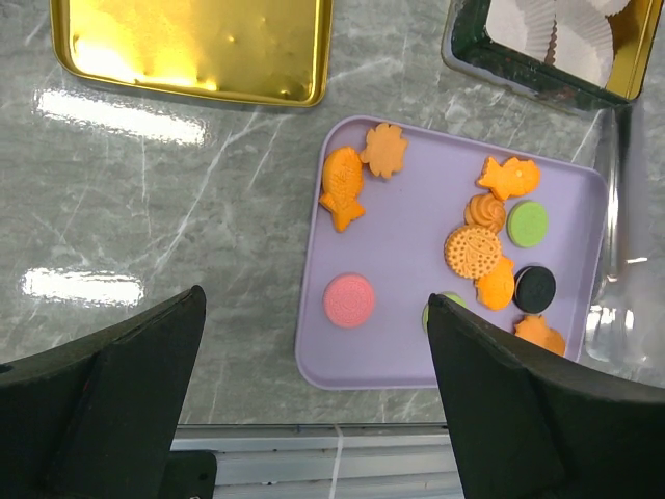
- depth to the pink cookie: 33 cm.
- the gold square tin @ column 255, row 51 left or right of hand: Left.
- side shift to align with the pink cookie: Right: 2 cm.
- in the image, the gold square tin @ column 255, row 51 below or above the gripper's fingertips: Above.
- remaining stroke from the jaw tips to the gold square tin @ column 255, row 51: 21 cm.
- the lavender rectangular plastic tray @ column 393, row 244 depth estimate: 35 cm.
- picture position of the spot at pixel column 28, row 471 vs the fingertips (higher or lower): Lower.
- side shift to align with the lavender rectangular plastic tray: Right: 6 cm.
